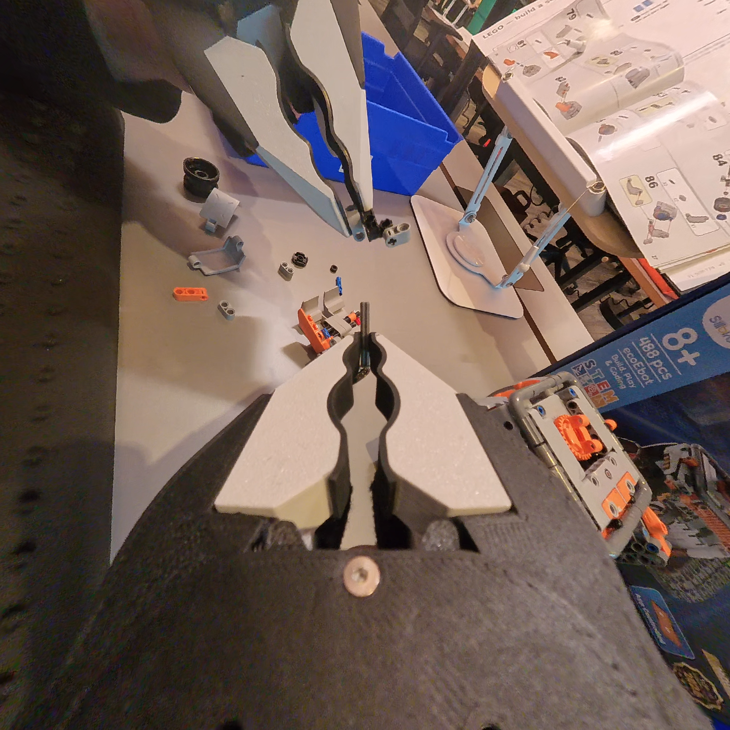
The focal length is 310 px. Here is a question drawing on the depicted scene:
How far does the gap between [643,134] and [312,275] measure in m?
0.35

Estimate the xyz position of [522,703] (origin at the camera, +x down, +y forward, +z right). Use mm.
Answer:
(42, 38, 20)

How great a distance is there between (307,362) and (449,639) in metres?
0.24

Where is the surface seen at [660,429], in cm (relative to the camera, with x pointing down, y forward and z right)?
(5.7, 27.1, 26.2)

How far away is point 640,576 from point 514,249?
0.52m

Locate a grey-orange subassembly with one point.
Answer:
[324,320]

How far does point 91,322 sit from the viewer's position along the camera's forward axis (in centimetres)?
18.9

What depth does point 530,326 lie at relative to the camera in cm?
47.6

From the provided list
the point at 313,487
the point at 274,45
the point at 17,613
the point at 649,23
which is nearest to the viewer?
the point at 313,487

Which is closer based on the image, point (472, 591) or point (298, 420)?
point (472, 591)

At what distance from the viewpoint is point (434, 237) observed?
0.46 meters

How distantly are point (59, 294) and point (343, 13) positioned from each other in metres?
0.22

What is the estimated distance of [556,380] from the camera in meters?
0.21

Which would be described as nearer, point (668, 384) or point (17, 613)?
point (17, 613)

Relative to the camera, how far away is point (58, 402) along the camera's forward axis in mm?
162

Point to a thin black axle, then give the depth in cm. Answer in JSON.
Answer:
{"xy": [364, 320], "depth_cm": 14.2}

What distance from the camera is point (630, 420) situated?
0.953 feet

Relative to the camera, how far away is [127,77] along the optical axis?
21.3cm

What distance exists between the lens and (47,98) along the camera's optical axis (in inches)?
9.31
